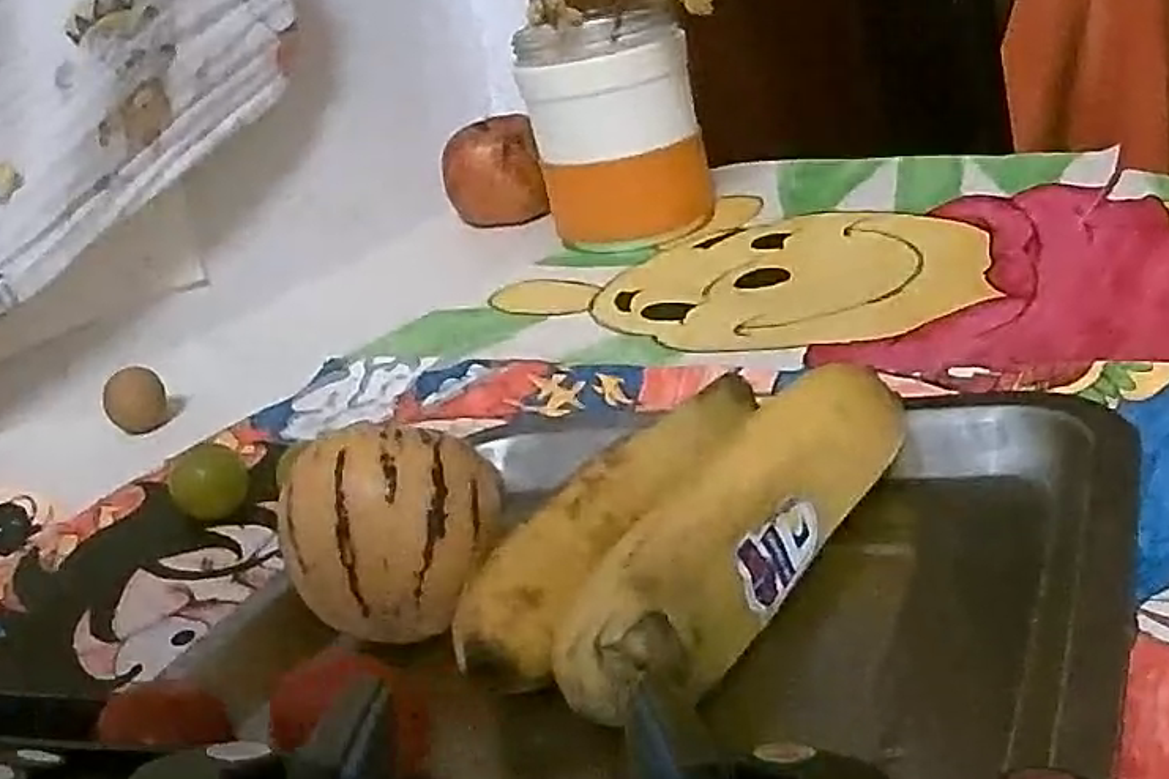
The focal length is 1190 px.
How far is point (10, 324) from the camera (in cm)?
49.6
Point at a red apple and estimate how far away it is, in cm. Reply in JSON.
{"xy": [492, 171], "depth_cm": 61.3}
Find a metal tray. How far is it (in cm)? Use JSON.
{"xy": [956, 633], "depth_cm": 21.7}
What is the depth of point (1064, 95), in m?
0.672
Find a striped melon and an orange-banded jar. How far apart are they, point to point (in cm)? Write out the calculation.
Striped melon: at (387, 513), depth ≈ 25.3 cm
Orange-banded jar: at (606, 85), depth ≈ 51.1 cm
Gap across the image ≈ 18.3 cm
Depth gap = 51.1 - 25.3 = 25.8 cm
Total distance = √(gap across the image² + depth gap²) = √(18.3² + 25.8²) = 31.6 cm
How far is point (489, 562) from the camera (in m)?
0.243
